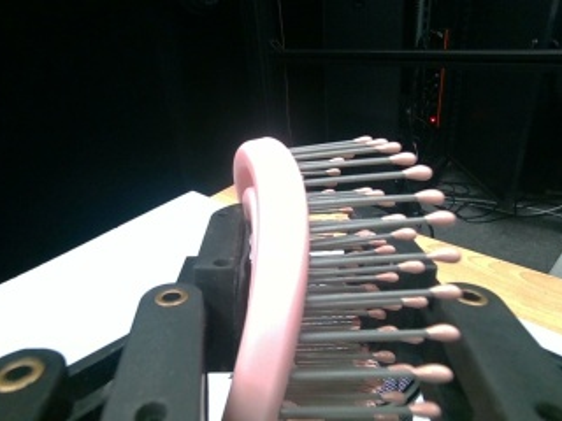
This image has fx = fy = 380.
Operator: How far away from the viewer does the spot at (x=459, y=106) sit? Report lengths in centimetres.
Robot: 178.5
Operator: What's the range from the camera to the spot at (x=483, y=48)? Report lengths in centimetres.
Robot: 147.2
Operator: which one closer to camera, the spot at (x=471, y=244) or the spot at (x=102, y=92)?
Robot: spot at (x=102, y=92)
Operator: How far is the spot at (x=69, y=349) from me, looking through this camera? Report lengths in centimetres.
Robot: 31.0
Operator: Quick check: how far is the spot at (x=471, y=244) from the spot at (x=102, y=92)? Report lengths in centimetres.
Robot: 142.7
